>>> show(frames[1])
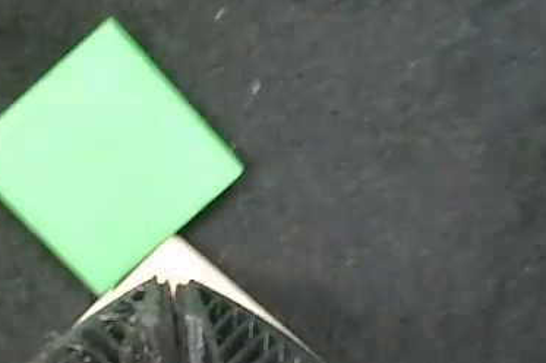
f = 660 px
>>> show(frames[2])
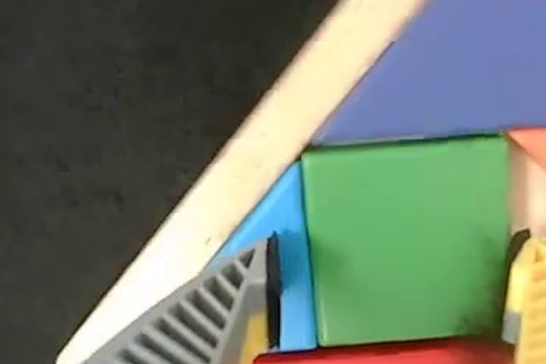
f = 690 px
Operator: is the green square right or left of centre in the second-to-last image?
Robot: Left
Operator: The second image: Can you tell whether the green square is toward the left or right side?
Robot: Right
